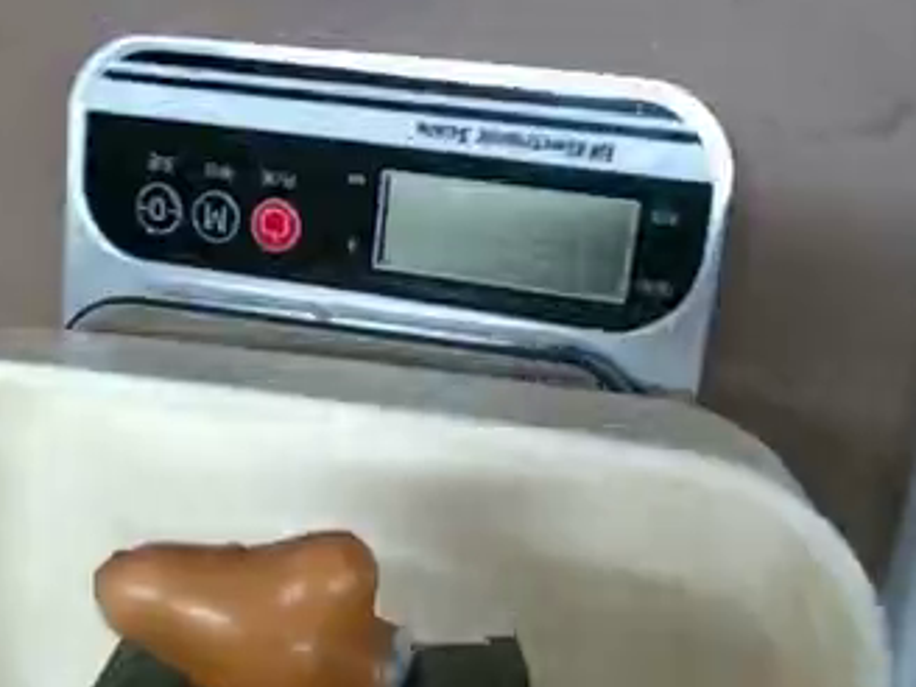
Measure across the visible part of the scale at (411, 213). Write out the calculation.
Real span ≈ 14.6 cm
Opposite edges: (68, 172), (720, 244)
Apparent span = √((720 − 68)² + (244 − 172)²) = 656 px
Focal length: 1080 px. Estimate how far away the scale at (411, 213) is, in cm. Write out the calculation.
Distance = focal length × real span / apparent span = 1080 × 14.6 / 656 = 24.0 cm
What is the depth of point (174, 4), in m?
0.254
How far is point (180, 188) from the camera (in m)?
0.244
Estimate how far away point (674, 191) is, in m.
0.217
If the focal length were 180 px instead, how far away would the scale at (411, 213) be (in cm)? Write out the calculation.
Distance = focal length × real span / apparent span = 180 × 14.6 / 656 = 4.0 cm
